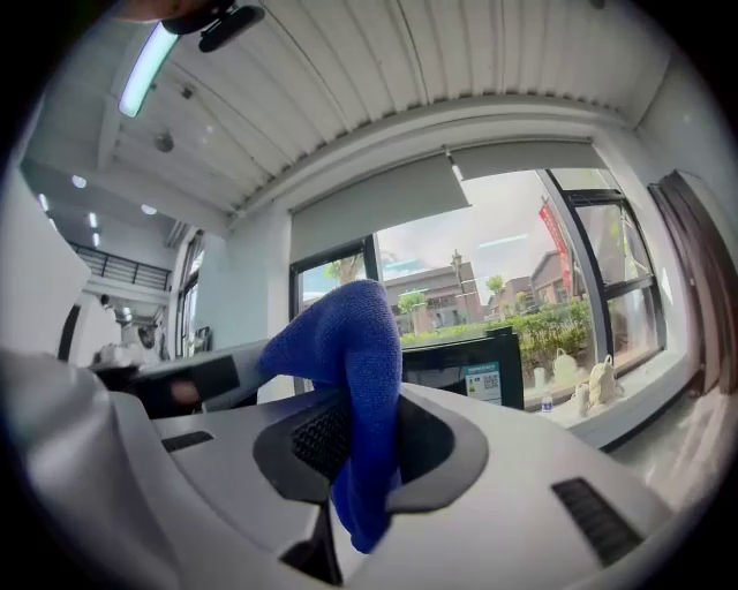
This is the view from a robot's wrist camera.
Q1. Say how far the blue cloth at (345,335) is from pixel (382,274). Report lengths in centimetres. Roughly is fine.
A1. 131

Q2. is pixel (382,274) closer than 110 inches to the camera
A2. yep

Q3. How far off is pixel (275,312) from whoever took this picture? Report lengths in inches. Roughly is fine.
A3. 58

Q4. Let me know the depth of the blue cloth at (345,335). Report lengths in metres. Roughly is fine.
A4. 0.08

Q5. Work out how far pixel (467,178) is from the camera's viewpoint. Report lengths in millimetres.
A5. 1152

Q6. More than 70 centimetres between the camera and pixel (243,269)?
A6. yep

